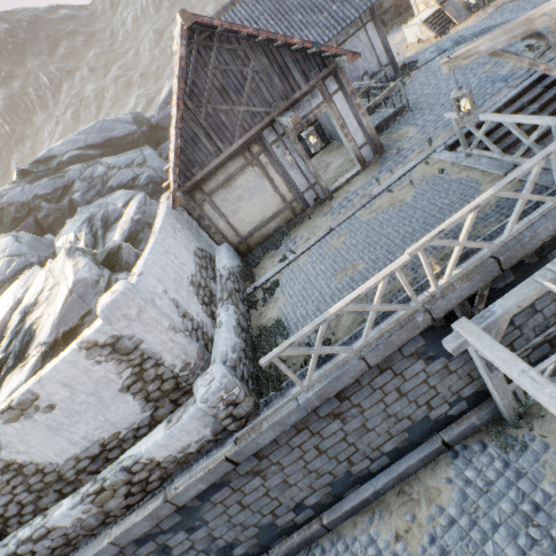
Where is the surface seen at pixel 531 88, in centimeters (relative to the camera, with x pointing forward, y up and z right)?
(959, 487, 653)

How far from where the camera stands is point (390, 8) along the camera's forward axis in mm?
22106

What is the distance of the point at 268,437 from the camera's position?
683 centimetres

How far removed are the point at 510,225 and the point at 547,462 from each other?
14.5ft

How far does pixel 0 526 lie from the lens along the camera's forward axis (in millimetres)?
7789

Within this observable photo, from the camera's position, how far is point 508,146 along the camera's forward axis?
9.29m

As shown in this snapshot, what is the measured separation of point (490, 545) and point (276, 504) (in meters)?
3.95

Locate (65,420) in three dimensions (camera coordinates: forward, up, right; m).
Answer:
(7.06, -2.77, -4.13)

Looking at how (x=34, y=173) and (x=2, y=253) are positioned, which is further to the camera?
(x=34, y=173)

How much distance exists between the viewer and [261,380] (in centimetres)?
745

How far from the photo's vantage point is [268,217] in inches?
451

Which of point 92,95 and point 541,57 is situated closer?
point 541,57

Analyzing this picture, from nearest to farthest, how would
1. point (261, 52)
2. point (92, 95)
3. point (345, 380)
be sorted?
1. point (345, 380)
2. point (261, 52)
3. point (92, 95)

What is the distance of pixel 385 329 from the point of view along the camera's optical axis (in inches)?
255

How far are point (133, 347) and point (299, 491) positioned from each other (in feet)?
15.0

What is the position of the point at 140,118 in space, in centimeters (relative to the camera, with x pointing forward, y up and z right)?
(3074, 1333, -1154)

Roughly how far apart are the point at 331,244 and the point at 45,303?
9.12 metres

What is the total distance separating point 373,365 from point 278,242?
18.3 ft

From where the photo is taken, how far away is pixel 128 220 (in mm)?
17716

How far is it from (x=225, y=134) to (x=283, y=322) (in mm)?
5288

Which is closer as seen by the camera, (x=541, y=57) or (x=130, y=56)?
(x=541, y=57)

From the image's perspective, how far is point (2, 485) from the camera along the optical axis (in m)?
7.35

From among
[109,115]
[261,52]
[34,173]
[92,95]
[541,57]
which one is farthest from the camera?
[92,95]
